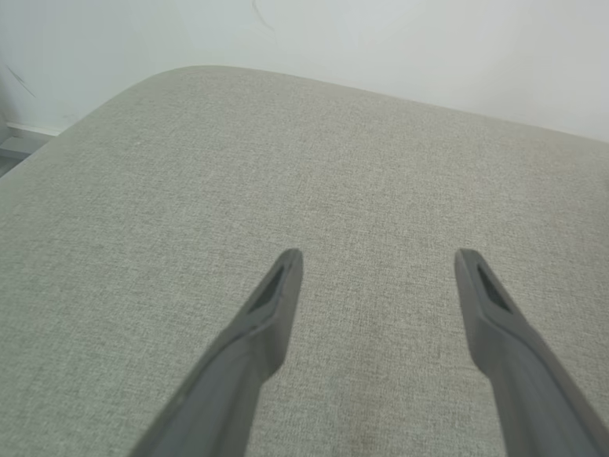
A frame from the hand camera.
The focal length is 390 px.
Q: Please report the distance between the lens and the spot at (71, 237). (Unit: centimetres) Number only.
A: 25.5
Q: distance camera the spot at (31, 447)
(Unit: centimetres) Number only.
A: 17.6
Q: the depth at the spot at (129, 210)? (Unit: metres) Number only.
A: 0.270
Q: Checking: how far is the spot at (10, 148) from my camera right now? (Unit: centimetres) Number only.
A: 77.3
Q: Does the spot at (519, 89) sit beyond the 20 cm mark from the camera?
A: yes
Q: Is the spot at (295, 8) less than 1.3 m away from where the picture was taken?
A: yes
